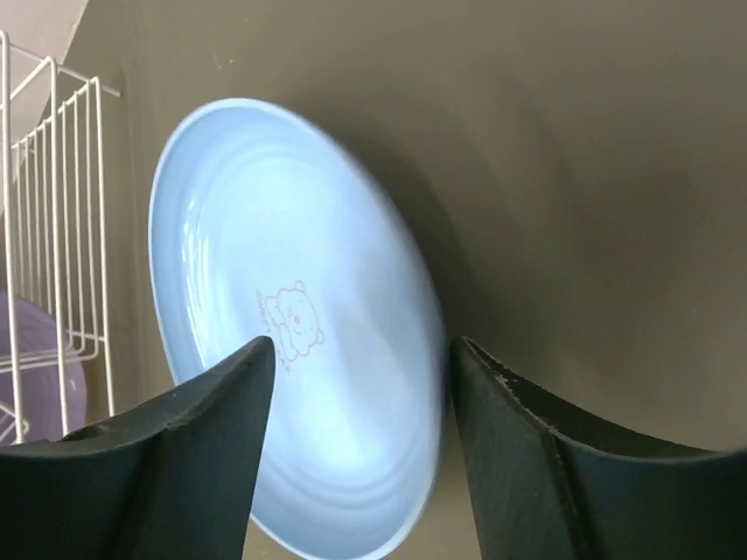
Would the gripper be moving away from the rack located at (x=53, y=166) if it shifted to the right? Return a boolean. True
On which side of the light blue plate located at (x=278, y=242) do the gripper's jaws appear in the photo, left or right? Right.
The rack located at (x=53, y=166) is where the light blue plate located at (x=278, y=242) needs to go. Does it have to move closer to the camera or farther from the camera? Farther.
